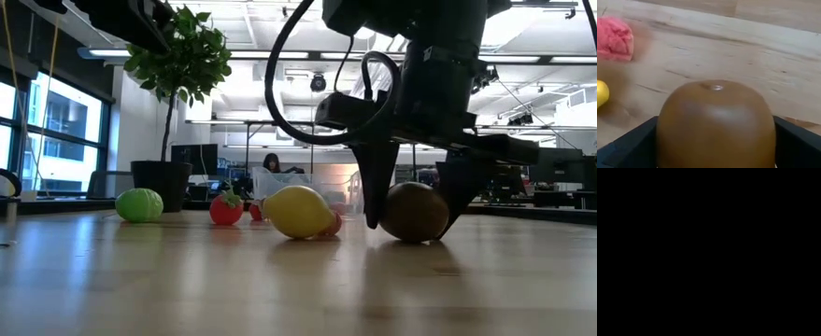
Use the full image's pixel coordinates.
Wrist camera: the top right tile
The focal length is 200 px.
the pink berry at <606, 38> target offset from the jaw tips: 5 cm left, 5 cm up, 0 cm back.
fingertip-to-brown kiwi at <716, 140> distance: 4 cm.
